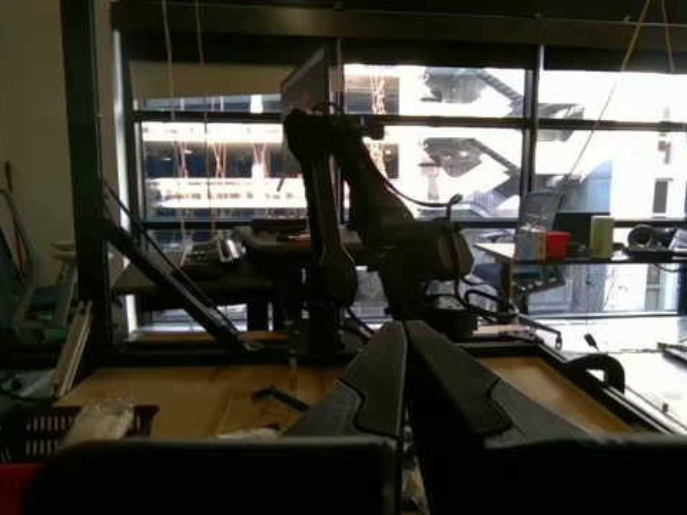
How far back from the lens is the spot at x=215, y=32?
Approximately 330.5 centimeters
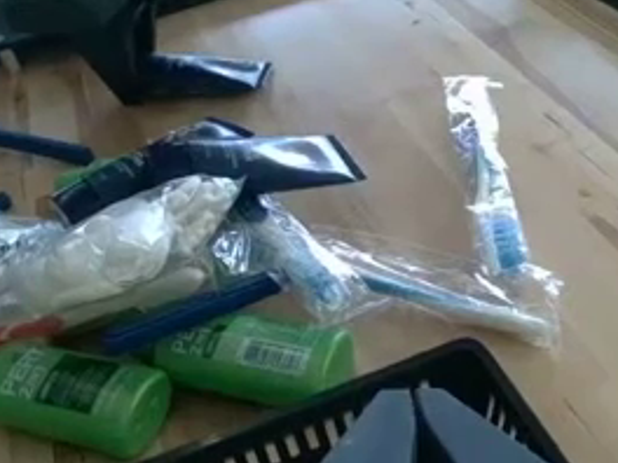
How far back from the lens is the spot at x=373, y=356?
Approximately 32.1 centimeters
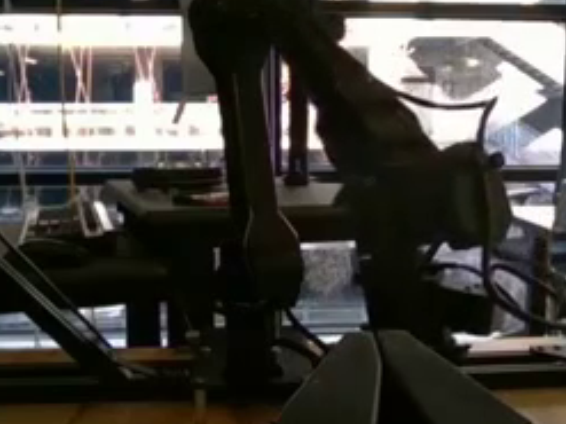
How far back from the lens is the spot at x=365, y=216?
Approximately 58.4 centimeters
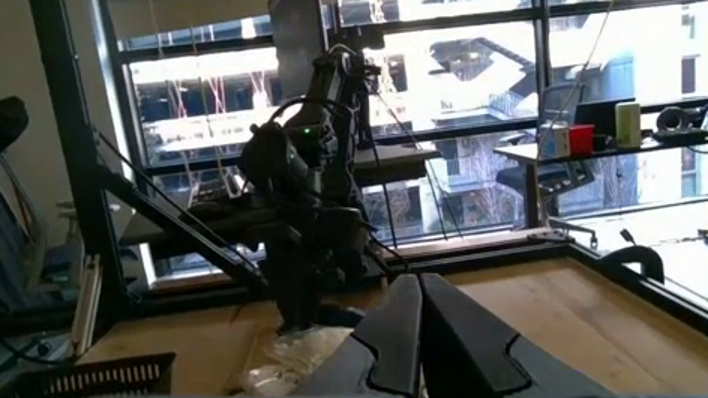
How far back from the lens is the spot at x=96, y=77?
Approximately 331.9 centimeters
